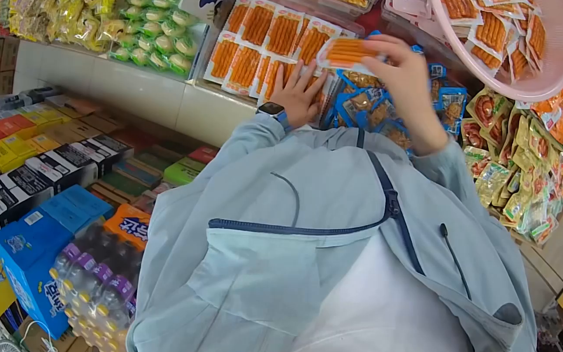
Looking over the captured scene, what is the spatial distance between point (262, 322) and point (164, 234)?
15.3 centimetres

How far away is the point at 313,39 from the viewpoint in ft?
1.700

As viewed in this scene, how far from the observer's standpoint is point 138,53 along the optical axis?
1.878ft

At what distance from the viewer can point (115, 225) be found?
72.2 centimetres

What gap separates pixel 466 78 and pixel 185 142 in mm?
1401

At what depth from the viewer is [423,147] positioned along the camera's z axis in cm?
32.9

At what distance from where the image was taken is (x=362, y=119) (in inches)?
19.88

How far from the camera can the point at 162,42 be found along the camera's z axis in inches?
21.70

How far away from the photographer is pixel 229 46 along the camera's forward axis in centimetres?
54.3

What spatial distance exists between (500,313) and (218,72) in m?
0.617

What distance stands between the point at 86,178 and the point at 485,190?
1.338 meters

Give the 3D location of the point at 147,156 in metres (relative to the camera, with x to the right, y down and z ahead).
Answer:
(-0.678, -0.100, 1.236)

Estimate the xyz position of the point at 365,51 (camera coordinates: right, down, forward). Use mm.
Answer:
(119, -179, 344)

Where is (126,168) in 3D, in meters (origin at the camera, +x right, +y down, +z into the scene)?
(-0.713, -0.035, 1.088)

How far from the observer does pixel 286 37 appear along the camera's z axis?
529mm

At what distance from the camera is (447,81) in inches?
18.66

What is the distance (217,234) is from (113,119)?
5.490ft
